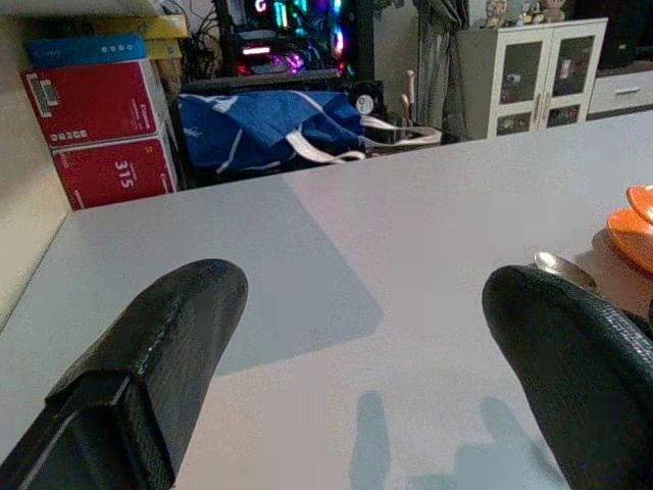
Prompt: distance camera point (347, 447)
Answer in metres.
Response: 0.245m

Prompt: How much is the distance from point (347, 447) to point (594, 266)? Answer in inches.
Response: 11.6in

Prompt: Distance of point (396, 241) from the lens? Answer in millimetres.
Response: 462mm

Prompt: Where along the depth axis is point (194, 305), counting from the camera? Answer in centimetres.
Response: 7.6cm

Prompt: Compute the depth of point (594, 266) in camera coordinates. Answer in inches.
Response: 15.3in

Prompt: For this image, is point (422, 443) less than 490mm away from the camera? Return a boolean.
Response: true

